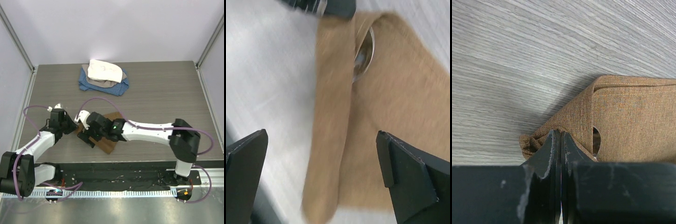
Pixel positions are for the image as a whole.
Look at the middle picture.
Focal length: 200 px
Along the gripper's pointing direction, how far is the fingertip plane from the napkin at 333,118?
64 millimetres

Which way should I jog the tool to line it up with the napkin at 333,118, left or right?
right

